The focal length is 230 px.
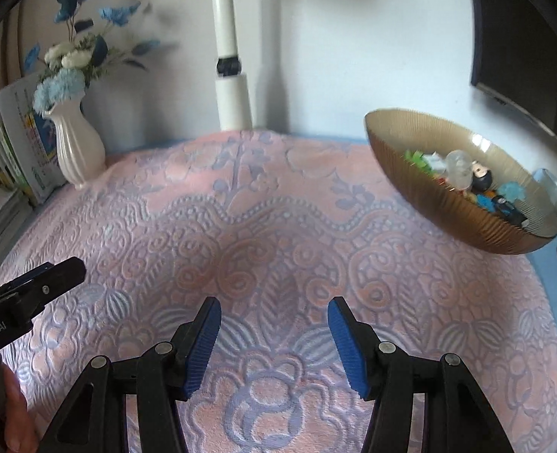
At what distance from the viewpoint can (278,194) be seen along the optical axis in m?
0.237

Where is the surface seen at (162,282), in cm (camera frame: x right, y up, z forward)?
(-9.0, -4.3, 16.1)

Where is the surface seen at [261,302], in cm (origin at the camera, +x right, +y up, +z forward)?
(-1.1, -5.0, 14.9)

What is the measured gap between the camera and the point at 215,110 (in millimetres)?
381

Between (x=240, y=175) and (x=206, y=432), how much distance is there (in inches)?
9.32

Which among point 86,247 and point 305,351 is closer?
point 305,351

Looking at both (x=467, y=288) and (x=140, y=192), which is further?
(x=140, y=192)

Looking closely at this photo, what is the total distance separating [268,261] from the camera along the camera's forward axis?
176mm

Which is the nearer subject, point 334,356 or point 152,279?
point 334,356

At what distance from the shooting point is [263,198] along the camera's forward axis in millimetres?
233

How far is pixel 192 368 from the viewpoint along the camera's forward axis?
0.214 feet

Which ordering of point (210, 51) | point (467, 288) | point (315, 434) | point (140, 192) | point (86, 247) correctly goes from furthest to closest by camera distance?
point (210, 51), point (140, 192), point (86, 247), point (467, 288), point (315, 434)

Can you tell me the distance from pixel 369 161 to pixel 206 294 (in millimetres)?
253

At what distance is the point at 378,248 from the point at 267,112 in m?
0.310

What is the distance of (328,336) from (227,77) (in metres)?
0.314

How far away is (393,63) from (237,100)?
0.854 feet

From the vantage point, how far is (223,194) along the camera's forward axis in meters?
0.242

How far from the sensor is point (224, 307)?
0.482 ft

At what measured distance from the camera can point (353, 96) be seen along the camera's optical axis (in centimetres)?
33.6

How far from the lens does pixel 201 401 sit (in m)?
0.099

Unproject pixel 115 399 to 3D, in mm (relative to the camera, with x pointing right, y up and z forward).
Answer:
(-51, -54, 45)

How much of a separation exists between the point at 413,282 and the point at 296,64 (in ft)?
1.151

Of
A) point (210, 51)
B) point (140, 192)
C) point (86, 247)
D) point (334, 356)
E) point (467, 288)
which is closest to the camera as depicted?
point (334, 356)
